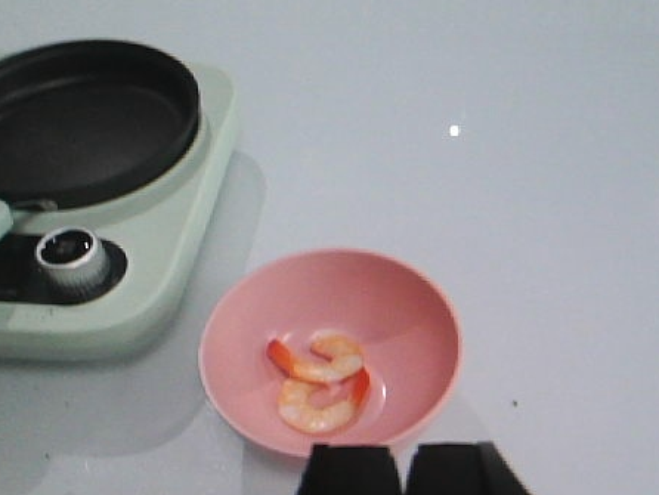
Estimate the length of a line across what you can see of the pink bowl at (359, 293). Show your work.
Physical size ≈ 13.3 cm
Edge pixels: (199, 366), (459, 335)
Size in pixels = √((459 − 199)² + (366 − 335)²) = 262 px
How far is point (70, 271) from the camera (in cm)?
38.1
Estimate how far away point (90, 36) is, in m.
0.68
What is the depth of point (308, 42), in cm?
67.4
